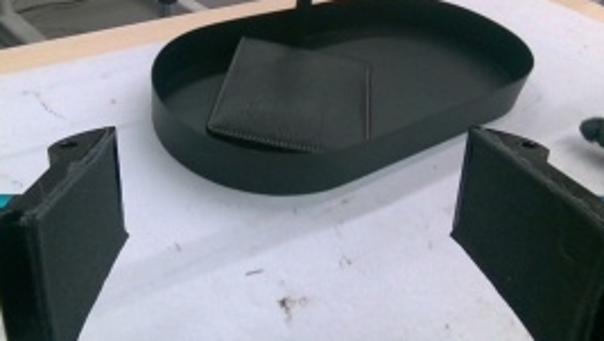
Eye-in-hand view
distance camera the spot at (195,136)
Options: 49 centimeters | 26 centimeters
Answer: 26 centimeters
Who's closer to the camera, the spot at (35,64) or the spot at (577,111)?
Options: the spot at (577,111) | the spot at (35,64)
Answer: the spot at (35,64)
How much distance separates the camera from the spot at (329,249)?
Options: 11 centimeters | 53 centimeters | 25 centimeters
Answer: 25 centimeters
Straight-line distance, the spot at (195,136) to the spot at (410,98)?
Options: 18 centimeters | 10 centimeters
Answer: 18 centimeters
